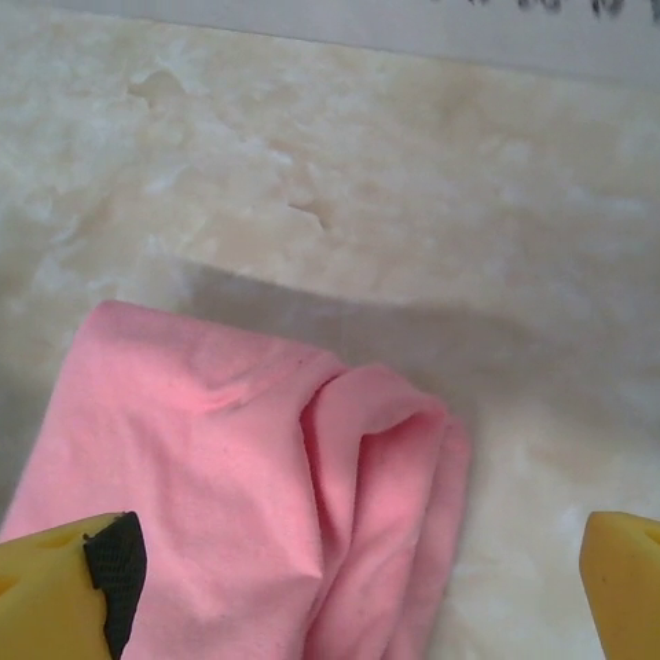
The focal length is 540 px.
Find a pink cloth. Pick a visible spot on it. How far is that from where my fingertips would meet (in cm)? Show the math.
Where the fingertips would meet: at (362, 540), depth ≈ 9.3 cm
Pink cloth: at (293, 480), depth ≈ 16.7 cm
Forward = object depth - fingertip depth = 16.7 - 9.3 = 7.4 cm
Right of the fingertips ≈ -2.1 cm
Down from the fingertips ≈ 0.9 cm
Distance = sqrt(forward^2 + right^2 + down^2) = sqrt(7.4^2 + (-2.1)^2 + 0.9^2) = 7.7 cm
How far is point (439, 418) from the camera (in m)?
0.175
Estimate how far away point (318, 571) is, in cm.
16.2
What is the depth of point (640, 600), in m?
0.076
